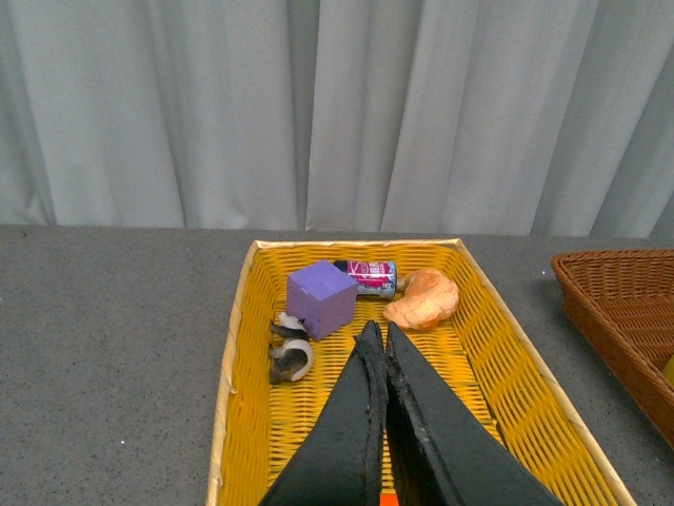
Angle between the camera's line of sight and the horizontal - 32°
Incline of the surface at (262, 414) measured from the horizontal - 62°
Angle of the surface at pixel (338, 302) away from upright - 1°
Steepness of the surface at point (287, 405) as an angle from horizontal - 3°
